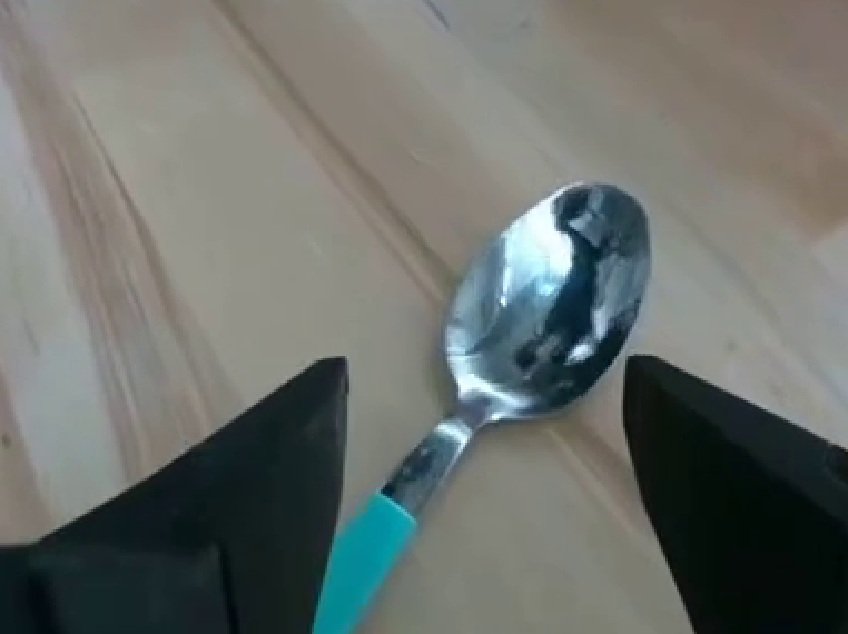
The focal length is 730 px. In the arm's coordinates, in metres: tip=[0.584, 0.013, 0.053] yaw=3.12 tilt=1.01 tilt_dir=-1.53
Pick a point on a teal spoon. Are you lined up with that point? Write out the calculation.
Teal spoon: pixel (495, 388)
Where the gripper would land if lowered vertically: (506, 495)
Offset right in the picture ≈ -0.001 m
Offset up in the picture ≈ 0.021 m
Picture right, in the arm's axes = (cos(yaw), sin(yaw)) = (cos(3.12), sin(3.12)) = (-1.000, 0.022)
Picture up, in the arm's axes = (-sin(yaw), cos(yaw)) = (-0.022, -1.000)
Move = offset right × picture right + offset up × picture up = -0.001 × (-1.000, 0.022) + 0.021 × (-0.022, -1.000) = (0.001, -0.021) m
Target = tip + move = (0.584, 0.013) + (0.001, -0.021) = (0.585, -0.008) m
Length of the move = √(0.001² + (-0.021)²) = 0.021 m
Lined up (within 0.02 m)? 0.021 ≥ 0.02, so no
